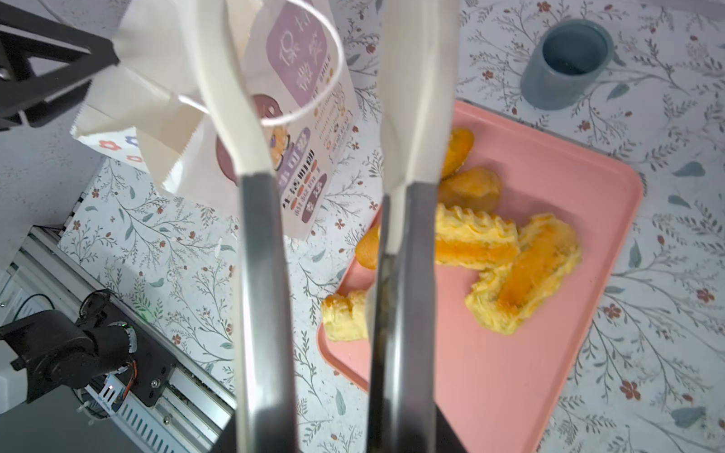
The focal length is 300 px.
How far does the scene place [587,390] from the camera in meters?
0.371

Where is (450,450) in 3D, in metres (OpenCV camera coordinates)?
(0.017, 0.042, 0.065)

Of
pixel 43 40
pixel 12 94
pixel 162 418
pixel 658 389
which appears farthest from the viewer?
pixel 162 418

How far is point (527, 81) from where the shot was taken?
0.406 metres

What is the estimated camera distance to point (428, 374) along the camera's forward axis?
61 millimetres

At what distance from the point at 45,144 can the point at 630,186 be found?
90.8cm

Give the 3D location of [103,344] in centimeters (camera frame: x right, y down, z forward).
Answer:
(-36.3, 15.4, 40.7)

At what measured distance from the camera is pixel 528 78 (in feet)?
1.315

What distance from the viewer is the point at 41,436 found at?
18.22 inches

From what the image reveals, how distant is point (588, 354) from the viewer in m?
0.376

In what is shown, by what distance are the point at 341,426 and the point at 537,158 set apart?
1.347ft

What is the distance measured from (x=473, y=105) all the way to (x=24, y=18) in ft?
1.521

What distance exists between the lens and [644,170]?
39.6 cm

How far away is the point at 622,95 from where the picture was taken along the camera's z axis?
41.3cm

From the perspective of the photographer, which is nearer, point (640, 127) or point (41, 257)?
point (640, 127)

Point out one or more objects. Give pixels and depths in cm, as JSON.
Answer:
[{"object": "grey-blue cup", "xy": [567, 62], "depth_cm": 40.4}]

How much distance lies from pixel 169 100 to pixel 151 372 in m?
0.383

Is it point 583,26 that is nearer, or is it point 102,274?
point 583,26
